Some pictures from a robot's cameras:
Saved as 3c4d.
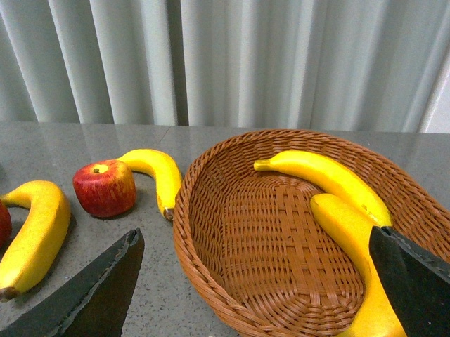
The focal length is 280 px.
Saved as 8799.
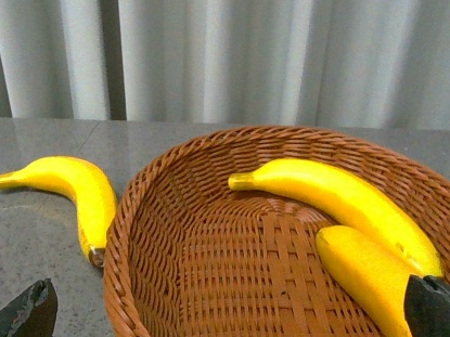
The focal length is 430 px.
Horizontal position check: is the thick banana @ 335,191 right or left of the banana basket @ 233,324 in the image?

Right

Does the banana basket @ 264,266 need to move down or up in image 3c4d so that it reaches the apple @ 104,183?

Up

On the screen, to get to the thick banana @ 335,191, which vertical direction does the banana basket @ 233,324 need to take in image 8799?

Up

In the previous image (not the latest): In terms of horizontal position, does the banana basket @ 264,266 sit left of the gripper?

No

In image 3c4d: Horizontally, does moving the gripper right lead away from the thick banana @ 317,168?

No

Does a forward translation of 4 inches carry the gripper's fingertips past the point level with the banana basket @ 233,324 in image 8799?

No

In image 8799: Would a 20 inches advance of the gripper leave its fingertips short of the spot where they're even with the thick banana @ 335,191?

No

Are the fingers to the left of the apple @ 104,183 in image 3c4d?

No

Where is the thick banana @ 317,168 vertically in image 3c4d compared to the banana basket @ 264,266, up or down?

Up

